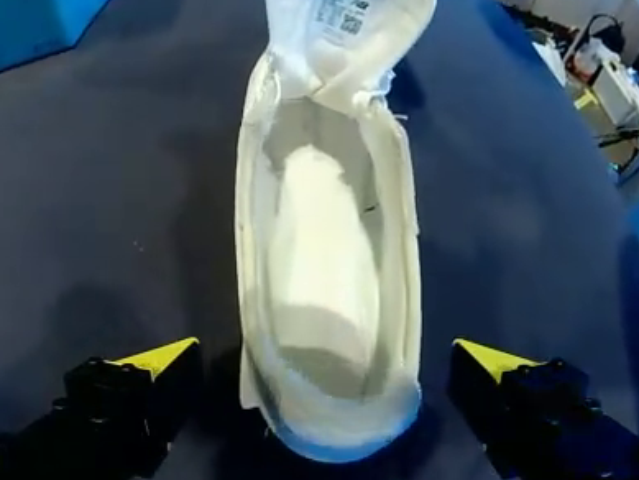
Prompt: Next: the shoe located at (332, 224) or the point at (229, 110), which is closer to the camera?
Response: The shoe located at (332, 224), by the look of it.

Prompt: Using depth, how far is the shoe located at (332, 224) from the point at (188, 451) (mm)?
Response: The distance is about 172 millimetres.

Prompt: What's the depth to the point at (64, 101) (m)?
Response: That's 0.277 metres.

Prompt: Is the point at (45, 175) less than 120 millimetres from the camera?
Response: No

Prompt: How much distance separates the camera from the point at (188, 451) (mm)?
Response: Maybe 173 millimetres.

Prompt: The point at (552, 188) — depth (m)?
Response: 0.268 metres, roughly.

